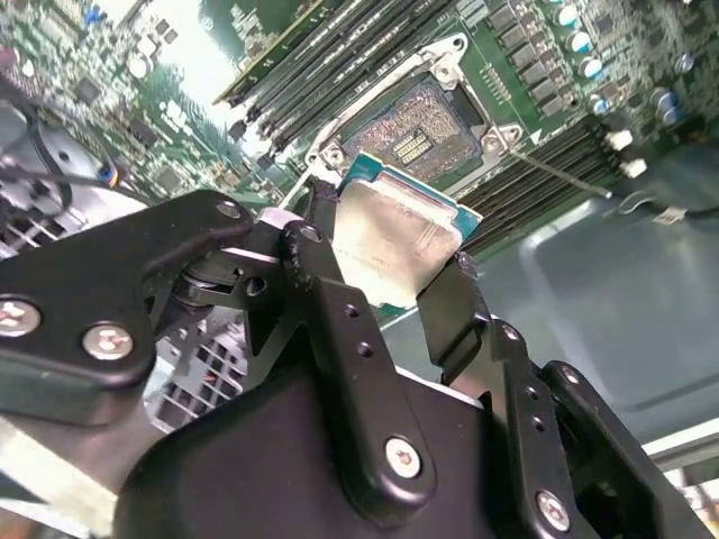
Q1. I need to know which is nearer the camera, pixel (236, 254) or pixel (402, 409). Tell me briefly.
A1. I'd say pixel (402, 409).

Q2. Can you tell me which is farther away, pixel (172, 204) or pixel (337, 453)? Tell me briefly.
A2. Pixel (172, 204) lies farther out.

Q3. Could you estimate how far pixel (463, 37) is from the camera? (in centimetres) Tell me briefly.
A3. Around 21.1 cm.

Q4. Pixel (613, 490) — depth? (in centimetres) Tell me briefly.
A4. Depth: 8.8 cm.

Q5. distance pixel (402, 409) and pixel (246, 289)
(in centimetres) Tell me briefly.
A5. It comes to 5.1 cm.

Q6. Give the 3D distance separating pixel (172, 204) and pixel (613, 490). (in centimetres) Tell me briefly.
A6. Straight line: 10.8 cm.

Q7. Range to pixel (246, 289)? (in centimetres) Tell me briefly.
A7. Estimated at 10.5 cm.

